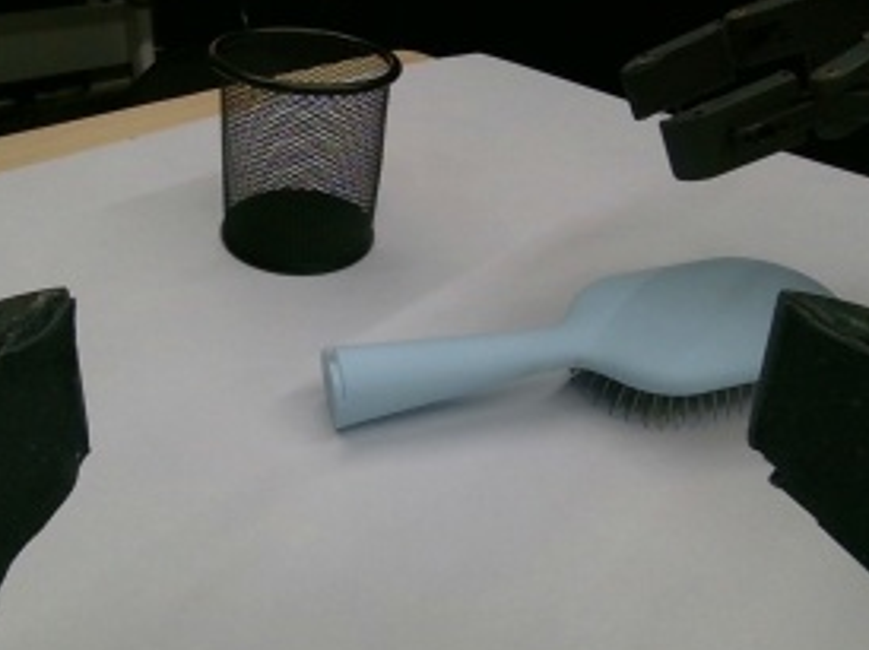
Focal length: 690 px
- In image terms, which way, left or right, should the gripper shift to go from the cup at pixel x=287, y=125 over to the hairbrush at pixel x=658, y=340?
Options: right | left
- right
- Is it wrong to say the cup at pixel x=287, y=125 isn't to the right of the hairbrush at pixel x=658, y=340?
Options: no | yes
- no
